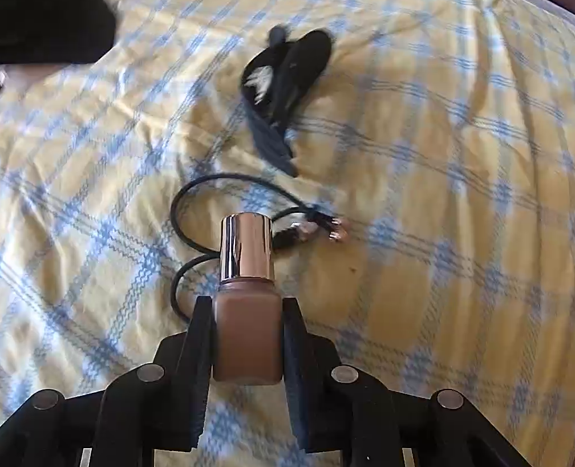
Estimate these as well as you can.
i need the depth for the point at (295, 455) 10.9 centimetres
i need the depth for the point at (187, 405) 6.7 centimetres
i need the depth for the point at (369, 357) 12.3 centimetres
i need the depth for the point at (211, 23) 20.9 centimetres
i need the depth for the point at (236, 169) 15.8 centimetres
i need the depth for the point at (264, 184) 15.4 centimetres
The point at (315, 206) to the point at (295, 455), how far? 10.0 centimetres
From this vantage point, how far off is the point at (315, 206)? 14.9 centimetres
